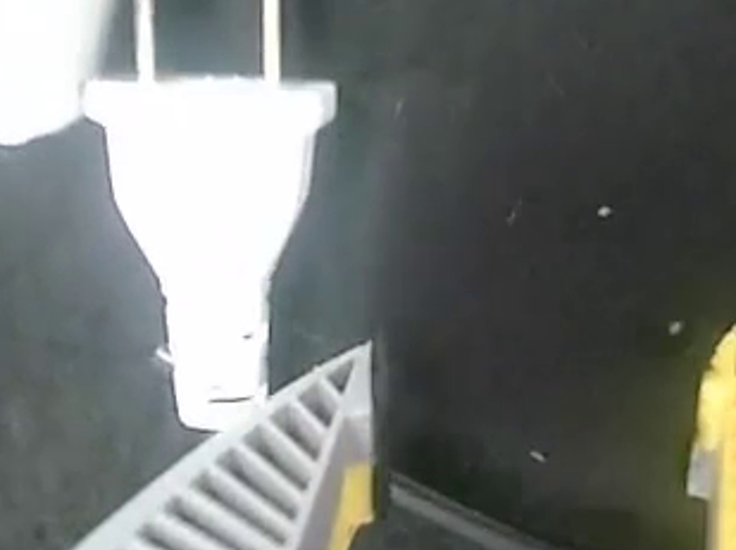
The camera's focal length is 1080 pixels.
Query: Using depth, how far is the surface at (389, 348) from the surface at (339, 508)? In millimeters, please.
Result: 26 mm
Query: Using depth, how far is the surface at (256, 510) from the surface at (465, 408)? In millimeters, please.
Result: 40 mm
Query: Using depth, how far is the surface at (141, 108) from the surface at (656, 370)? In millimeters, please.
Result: 68 mm
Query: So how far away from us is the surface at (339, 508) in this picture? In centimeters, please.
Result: 11.1 cm
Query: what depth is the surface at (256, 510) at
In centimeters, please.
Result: 10.1 cm
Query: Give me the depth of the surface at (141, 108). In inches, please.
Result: 4.2 in
